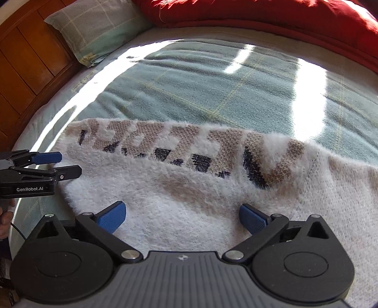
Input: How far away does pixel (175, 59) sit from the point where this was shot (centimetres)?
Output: 34.7 centimetres
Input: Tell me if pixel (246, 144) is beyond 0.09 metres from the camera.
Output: yes
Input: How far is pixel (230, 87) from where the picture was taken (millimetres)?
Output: 241 millimetres
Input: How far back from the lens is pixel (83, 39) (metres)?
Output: 0.524 metres
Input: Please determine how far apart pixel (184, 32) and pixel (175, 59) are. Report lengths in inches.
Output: 9.2 inches
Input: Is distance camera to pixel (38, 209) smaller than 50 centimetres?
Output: yes
